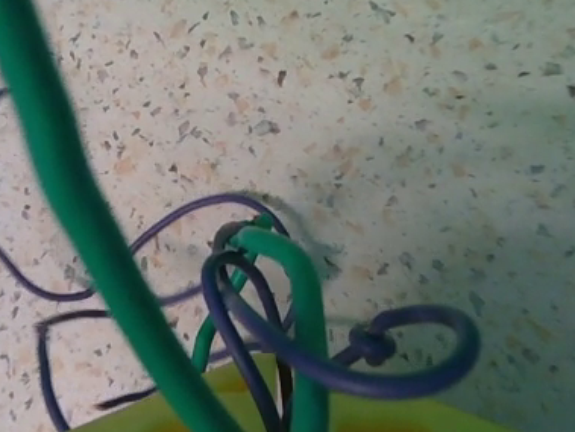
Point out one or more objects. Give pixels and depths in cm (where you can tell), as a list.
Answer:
- cables (301, 311)
- table (548, 100): 11.3 cm

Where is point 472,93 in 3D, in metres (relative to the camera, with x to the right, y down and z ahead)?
(0.037, -0.025, 0.118)

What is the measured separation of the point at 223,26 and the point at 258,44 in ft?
0.035

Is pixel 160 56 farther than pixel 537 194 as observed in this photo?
Yes

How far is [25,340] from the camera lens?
14.5cm

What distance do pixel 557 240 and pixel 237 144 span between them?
6.8cm

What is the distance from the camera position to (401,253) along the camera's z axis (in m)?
0.119

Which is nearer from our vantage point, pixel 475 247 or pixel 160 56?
pixel 475 247

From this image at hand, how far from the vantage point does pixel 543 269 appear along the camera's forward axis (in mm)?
110

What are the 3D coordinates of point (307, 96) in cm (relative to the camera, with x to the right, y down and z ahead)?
(0.4, -2.6, 12.9)

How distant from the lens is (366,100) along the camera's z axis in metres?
0.125

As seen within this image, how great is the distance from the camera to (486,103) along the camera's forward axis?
11.7 centimetres

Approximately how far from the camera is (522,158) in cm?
11.3

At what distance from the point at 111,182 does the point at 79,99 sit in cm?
2.5

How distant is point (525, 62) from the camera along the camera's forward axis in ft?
0.378

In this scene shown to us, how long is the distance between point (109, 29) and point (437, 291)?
102mm

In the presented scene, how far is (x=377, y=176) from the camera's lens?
0.401 feet

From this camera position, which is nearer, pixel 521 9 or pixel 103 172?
pixel 521 9
